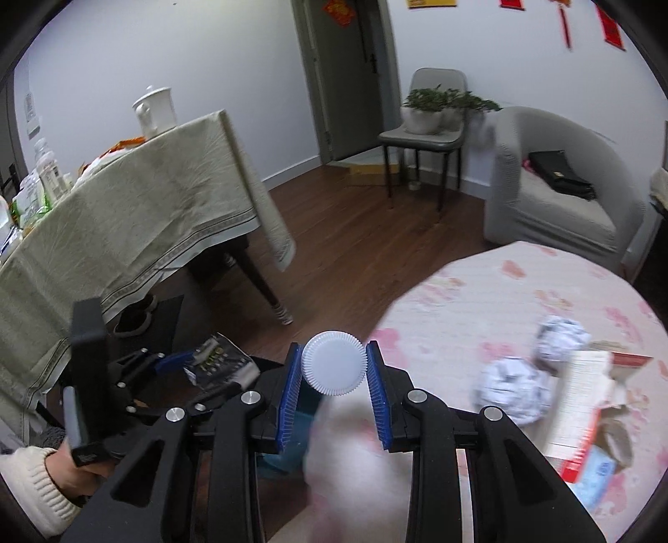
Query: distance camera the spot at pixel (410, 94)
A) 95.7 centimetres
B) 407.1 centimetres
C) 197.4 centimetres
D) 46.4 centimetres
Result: A)
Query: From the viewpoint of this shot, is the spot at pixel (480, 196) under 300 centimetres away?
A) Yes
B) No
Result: A)
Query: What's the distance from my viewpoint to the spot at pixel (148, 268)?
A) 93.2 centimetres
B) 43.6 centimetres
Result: B)
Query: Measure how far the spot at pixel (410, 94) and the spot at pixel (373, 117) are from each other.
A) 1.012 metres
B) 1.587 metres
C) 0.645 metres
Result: B)
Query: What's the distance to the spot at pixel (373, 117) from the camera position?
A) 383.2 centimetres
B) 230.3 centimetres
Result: B)
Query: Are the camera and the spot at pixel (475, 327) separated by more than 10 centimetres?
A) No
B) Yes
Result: B)
